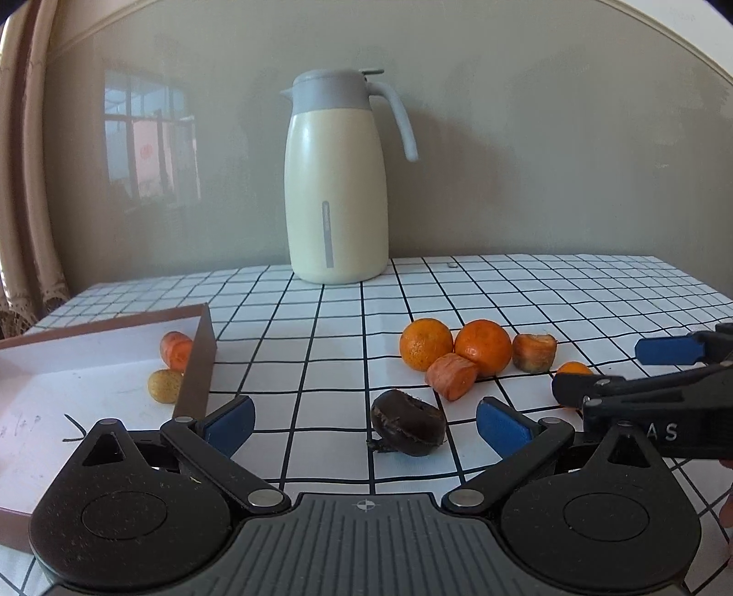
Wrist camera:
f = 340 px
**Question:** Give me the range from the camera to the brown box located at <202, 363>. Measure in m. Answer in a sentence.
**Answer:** The camera is separated from the brown box located at <202, 363> by 0.231 m.

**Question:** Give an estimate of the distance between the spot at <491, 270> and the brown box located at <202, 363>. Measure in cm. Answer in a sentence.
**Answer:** The distance separating the spot at <491, 270> and the brown box located at <202, 363> is roughly 38.6 cm.

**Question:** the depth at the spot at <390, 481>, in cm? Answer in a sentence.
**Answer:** The spot at <390, 481> lies at roughly 16.5 cm from the camera.

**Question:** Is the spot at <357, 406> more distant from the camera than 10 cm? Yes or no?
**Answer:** yes

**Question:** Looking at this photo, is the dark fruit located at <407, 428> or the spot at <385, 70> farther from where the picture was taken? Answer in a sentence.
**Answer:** Between the dark fruit located at <407, 428> and the spot at <385, 70>, the object deeper in the scene is the spot at <385, 70>.

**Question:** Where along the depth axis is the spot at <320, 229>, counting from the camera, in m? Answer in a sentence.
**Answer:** In camera coordinates, the spot at <320, 229> has a depth of 0.392 m.

